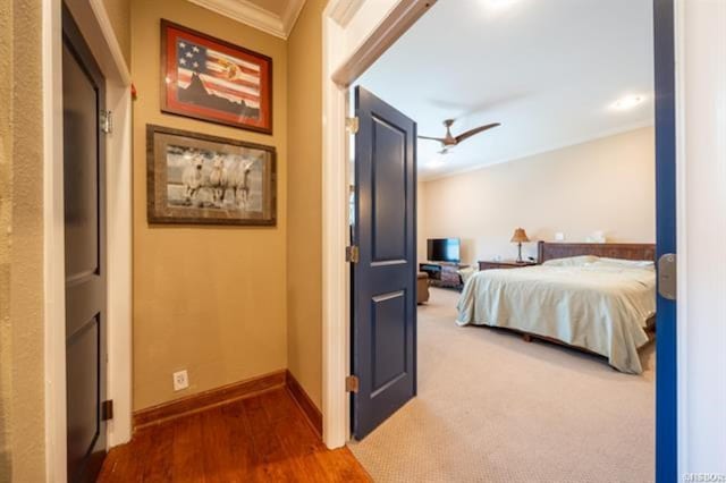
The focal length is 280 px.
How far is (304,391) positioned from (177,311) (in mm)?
934

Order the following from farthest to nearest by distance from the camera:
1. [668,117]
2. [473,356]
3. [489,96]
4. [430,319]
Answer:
[430,319] > [489,96] > [473,356] > [668,117]

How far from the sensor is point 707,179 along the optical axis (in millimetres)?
432

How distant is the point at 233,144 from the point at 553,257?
5.26 meters

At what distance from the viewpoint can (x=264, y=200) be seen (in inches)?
78.2

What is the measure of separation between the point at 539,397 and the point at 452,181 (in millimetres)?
5474

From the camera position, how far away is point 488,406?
6.28 ft

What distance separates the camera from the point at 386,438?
157 cm

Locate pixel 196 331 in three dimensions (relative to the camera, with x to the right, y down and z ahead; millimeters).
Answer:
(-1055, 572, 1774)

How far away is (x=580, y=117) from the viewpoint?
383cm

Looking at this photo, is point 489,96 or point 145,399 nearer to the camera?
point 145,399

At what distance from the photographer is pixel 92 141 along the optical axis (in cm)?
125

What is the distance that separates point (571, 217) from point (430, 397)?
4.37 meters

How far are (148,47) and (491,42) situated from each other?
2523 mm

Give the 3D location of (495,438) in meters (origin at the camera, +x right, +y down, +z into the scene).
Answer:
(0.76, 1.13, 1.60)

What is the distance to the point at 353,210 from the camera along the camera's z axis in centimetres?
155

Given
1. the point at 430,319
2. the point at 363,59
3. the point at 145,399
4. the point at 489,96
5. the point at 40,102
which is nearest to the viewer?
the point at 40,102

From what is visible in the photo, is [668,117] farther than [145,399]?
No

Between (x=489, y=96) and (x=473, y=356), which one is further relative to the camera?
(x=489, y=96)

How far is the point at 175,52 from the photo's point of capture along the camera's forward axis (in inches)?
67.4

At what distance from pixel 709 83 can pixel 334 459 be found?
1776 mm

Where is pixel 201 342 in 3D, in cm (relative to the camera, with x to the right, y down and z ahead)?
(-103, 65, 179)

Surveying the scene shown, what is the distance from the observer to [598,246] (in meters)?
4.32
